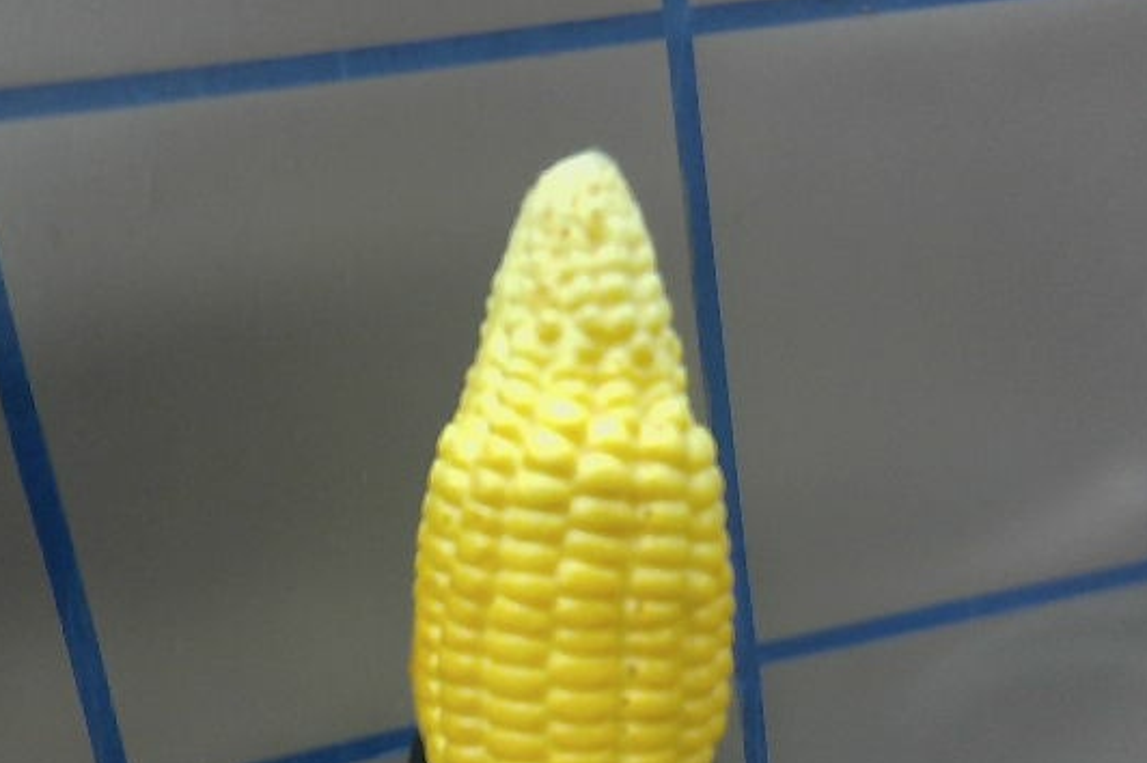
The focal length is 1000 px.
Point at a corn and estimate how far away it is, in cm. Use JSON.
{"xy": [572, 591], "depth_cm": 11.8}
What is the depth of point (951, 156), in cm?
37.6
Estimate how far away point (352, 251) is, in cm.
33.4
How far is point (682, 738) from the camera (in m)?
0.124
